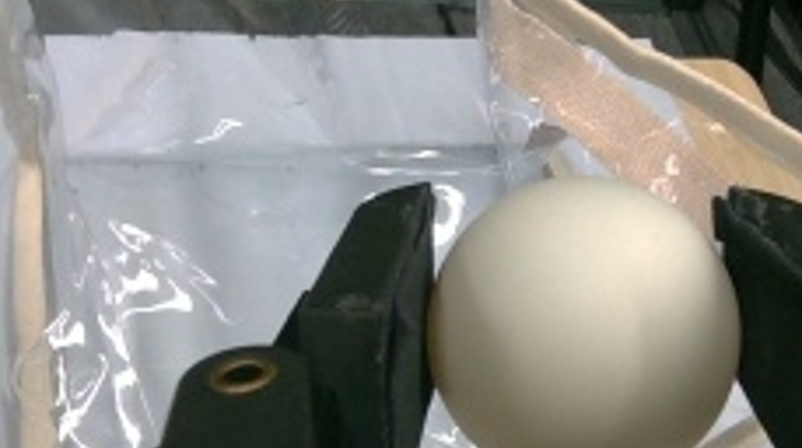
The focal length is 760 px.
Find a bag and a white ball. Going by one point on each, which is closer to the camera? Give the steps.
Bag: at (106, 92), depth ≈ 34.2 cm
White ball: at (583, 316), depth ≈ 8.3 cm
Compare the depths: 8.3 < 34.2
Closer to the camera: white ball
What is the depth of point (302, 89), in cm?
37.7
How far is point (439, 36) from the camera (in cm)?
43.6
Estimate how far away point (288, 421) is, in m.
0.063
